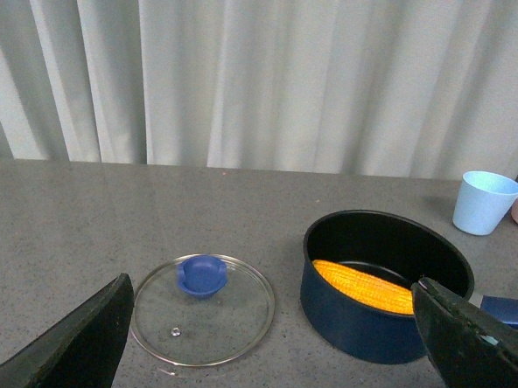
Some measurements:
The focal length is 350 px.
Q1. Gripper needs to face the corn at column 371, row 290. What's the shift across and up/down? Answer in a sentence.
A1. Relative to where the gripper currently aims, the corn at column 371, row 290 lies 134 millimetres right and 184 millimetres down.

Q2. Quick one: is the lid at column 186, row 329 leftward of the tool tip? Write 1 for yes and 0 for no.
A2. 1

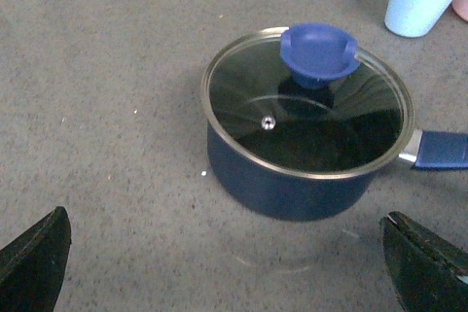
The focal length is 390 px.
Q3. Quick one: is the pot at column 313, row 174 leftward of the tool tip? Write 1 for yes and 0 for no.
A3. 0

